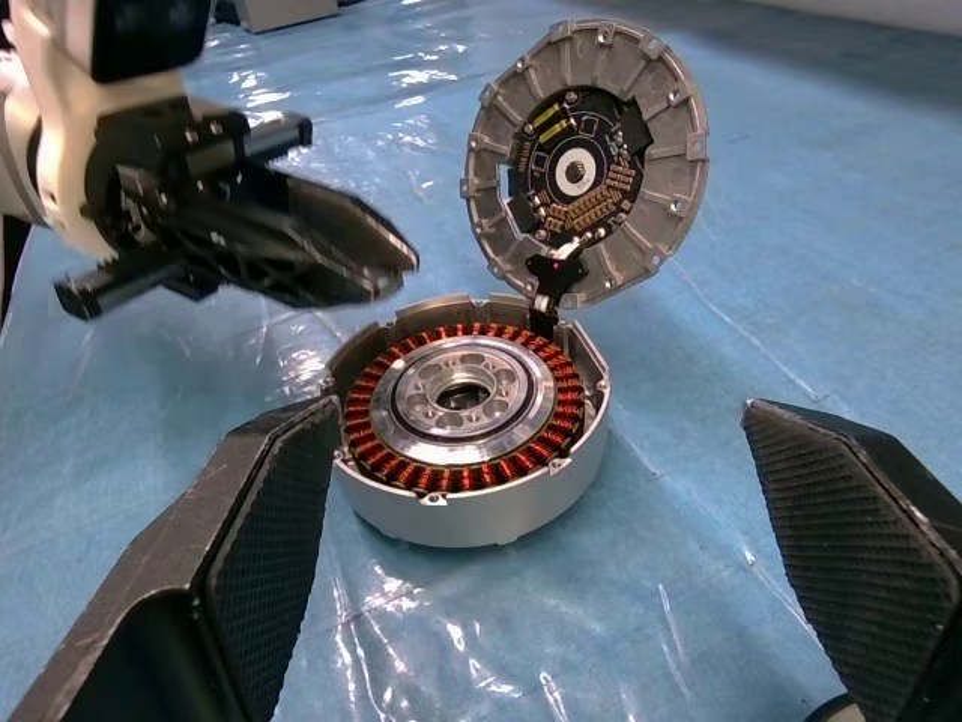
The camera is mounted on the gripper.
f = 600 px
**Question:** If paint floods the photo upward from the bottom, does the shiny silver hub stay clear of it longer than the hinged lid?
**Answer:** no

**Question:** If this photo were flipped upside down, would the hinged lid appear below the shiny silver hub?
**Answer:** yes

